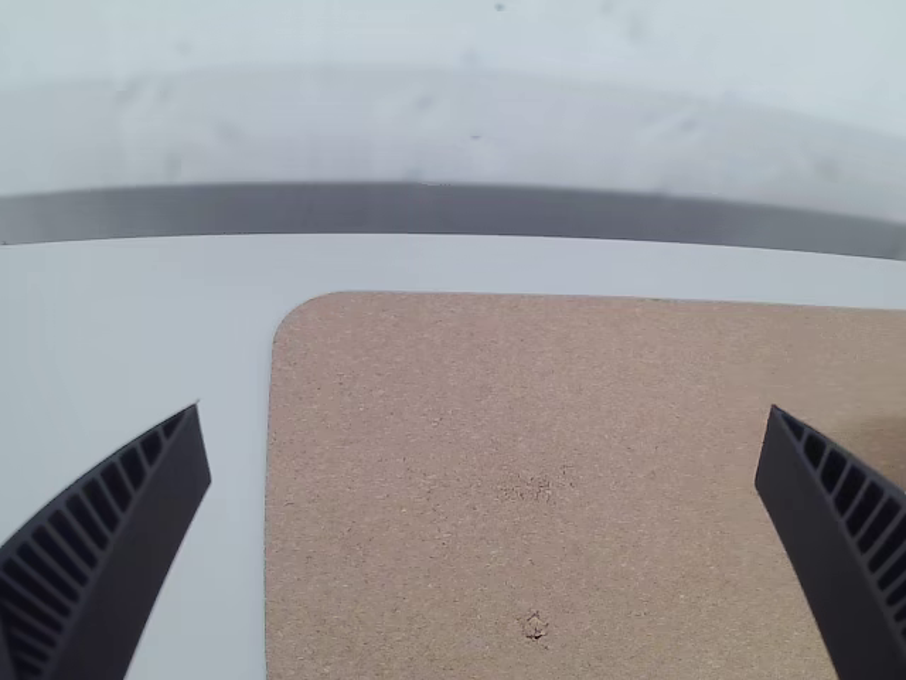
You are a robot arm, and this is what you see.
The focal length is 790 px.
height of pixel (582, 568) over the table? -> It's 0 mm up.
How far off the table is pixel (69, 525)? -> Its height is 247 mm.
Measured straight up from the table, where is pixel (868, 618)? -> It's 257 mm up.
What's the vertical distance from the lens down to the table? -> The camera is at 339 mm.
